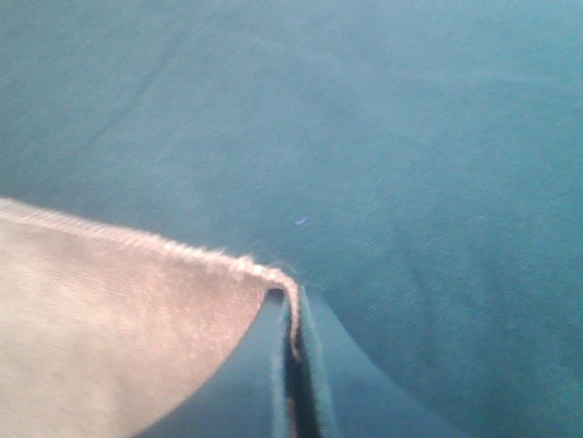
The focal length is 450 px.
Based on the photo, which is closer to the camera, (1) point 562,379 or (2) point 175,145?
(1) point 562,379

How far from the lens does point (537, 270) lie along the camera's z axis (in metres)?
0.28

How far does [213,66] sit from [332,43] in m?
0.11

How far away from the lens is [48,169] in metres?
0.32

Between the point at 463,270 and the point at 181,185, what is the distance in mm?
193

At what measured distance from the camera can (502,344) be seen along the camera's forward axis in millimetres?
256

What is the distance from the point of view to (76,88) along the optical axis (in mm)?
372

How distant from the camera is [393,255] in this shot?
0.29 meters

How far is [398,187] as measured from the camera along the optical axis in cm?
31.6

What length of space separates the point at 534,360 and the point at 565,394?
0.02m

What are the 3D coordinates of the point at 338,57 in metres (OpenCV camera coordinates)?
(0.040, -0.126, 0.396)

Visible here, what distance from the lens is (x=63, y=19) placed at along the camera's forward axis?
1.398 feet

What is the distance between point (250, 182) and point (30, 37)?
259 mm

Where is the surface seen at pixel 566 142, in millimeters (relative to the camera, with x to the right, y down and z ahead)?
(205, -45, 343)

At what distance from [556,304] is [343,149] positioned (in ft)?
0.54

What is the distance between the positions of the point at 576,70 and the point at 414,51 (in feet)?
0.45

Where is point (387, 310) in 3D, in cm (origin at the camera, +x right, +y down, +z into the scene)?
(5.6, 6.3, 26.6)

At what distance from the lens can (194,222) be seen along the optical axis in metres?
0.30

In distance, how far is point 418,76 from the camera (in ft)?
1.25

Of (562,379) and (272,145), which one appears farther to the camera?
(272,145)
